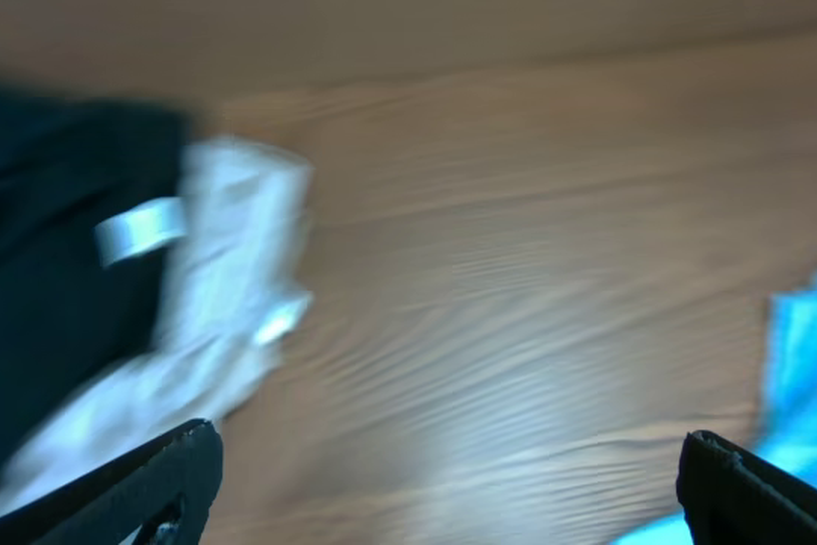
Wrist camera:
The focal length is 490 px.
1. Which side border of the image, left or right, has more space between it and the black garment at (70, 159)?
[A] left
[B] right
[B]
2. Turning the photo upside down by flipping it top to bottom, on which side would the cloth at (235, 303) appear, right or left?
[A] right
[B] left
[B]
